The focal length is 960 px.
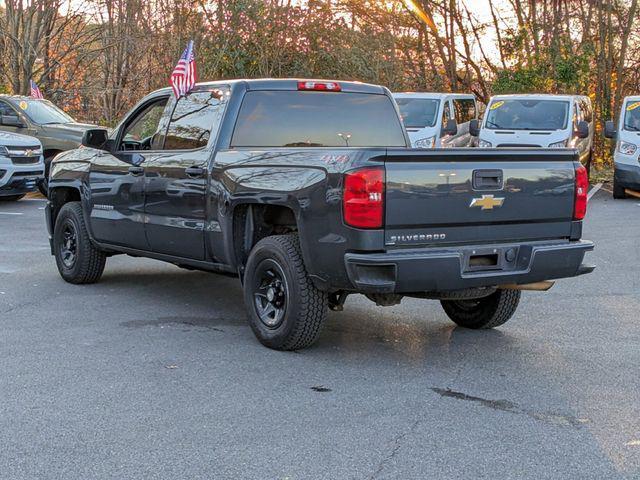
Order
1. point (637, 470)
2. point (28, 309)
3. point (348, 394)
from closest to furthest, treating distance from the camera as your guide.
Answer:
1. point (637, 470)
2. point (348, 394)
3. point (28, 309)

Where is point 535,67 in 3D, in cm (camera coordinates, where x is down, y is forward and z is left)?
(-496, 2755, -620)

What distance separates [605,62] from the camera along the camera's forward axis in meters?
28.5

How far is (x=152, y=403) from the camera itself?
5.22 m

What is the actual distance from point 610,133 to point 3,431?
52.2ft

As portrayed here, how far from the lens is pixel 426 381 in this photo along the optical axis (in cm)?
572

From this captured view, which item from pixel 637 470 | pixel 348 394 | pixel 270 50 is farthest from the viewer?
pixel 270 50

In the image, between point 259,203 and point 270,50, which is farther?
point 270,50

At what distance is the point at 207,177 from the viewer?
7023 millimetres

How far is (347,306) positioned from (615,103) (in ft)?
74.8

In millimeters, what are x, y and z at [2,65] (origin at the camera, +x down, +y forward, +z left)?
(-4465, 24500, 8123)

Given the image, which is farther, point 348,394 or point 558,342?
point 558,342

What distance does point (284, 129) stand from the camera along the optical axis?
735cm

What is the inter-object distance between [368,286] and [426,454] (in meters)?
1.47

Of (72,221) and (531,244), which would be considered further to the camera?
(72,221)

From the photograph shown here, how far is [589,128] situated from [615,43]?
951cm

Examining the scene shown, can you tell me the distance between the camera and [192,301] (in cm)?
827

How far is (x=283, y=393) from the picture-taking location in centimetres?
543

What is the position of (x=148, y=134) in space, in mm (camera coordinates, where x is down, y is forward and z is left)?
(-965, 8758, 1569)

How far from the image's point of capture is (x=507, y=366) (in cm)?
611

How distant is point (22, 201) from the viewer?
58.0 feet

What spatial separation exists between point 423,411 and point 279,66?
19464 millimetres

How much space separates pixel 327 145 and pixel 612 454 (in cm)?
367
